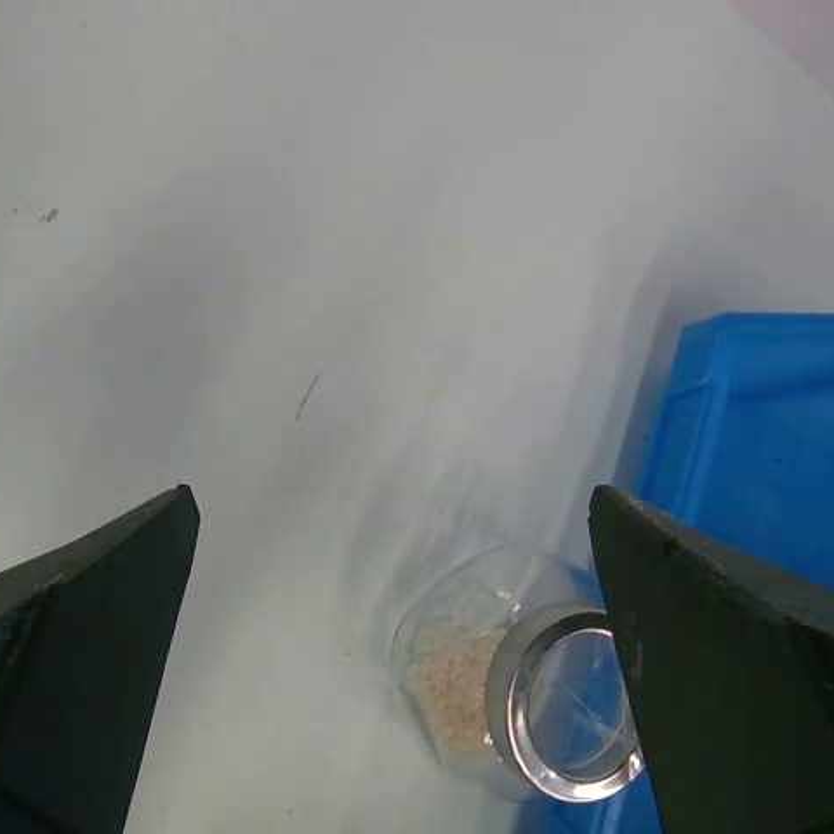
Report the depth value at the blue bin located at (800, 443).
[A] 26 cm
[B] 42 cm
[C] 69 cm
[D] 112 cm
B
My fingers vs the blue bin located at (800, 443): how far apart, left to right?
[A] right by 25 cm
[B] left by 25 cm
A
